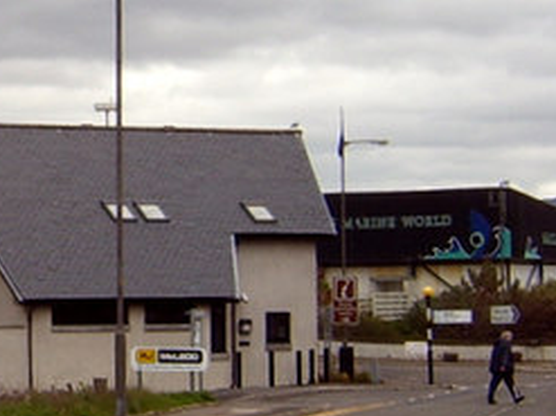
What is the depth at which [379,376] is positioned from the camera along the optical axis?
61.5 metres

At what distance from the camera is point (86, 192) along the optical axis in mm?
57587

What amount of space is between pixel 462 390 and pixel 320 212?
8319mm

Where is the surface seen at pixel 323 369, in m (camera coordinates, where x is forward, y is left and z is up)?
(59.61, -1.54, -5.53)

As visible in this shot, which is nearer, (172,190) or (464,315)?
(172,190)

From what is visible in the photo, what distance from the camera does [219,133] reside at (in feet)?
203

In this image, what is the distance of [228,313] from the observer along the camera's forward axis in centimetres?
5507

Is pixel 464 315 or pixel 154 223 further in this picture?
pixel 464 315

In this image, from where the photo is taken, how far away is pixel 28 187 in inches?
2228

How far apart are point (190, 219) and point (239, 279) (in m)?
2.56

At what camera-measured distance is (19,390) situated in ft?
163

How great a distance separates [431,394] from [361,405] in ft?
23.6

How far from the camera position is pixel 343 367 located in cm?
5813

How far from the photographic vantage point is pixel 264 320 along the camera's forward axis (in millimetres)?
57235

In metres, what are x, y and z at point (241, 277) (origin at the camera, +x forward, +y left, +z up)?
(57.12, 1.18, -2.28)

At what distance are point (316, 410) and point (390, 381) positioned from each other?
21.1 metres

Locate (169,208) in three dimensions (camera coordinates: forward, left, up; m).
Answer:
(57.32, 3.54, 0.00)

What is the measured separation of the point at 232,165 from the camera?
6069 cm

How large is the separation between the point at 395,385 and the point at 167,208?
30.9 feet

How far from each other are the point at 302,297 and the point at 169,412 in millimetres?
21253

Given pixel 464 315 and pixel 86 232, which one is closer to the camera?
pixel 86 232
